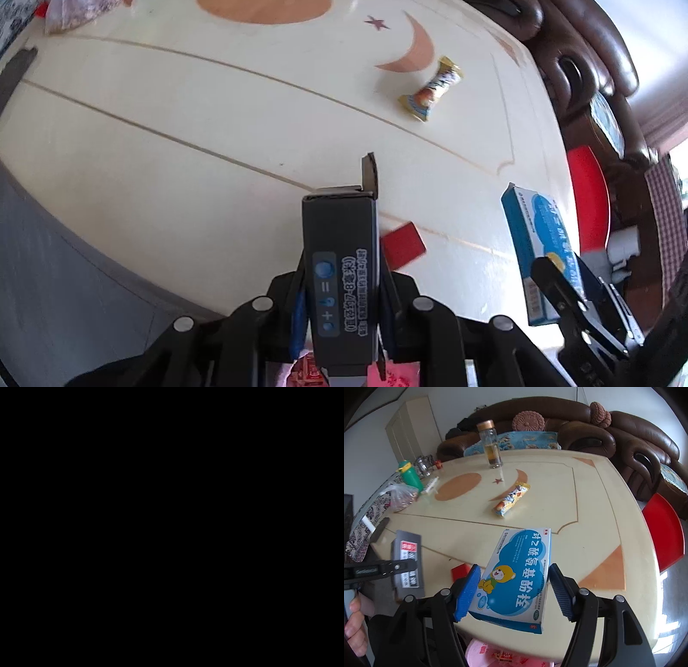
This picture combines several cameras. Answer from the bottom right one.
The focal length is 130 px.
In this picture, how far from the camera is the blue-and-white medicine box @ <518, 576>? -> About 10.7 centimeters
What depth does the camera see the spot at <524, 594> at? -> About 9.3 centimeters
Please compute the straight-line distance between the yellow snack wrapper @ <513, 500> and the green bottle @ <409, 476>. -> About 57.3 centimeters
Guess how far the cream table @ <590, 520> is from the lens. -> About 25.4 centimeters
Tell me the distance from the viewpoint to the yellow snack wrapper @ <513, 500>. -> About 29.9 centimeters
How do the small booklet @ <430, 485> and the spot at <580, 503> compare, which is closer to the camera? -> The spot at <580, 503>
